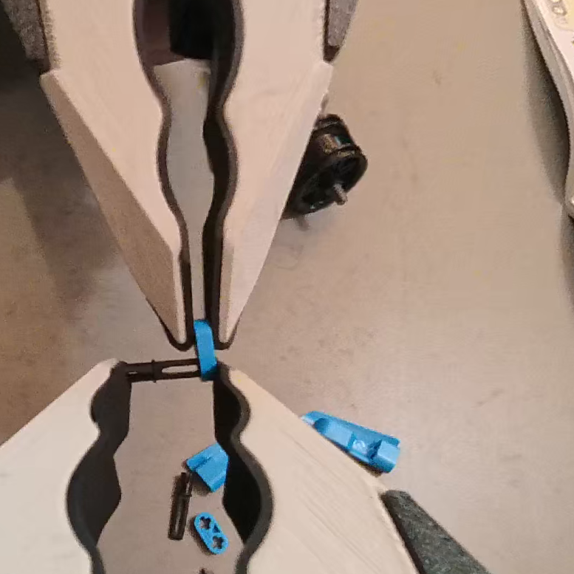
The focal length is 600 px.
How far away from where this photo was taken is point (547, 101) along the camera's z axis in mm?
335

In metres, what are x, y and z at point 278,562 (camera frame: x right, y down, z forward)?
(-0.001, 0.037, 0.075)

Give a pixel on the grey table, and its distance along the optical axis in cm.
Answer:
(428, 258), 27.6 cm

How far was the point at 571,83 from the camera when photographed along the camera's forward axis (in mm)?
322

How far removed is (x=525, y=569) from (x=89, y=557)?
0.669 ft

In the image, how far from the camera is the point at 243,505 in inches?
3.83

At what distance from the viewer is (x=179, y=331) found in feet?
0.464

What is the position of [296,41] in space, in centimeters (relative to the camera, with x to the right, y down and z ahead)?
(-0.1, -4.8, 14.4)

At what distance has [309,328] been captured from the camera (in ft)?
0.803

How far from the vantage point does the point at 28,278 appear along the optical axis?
219 mm

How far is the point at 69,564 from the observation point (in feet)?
0.230

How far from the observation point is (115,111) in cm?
13.2

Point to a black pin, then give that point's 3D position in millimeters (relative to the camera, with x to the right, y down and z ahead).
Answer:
(159,368), at (-32, 21, 141)
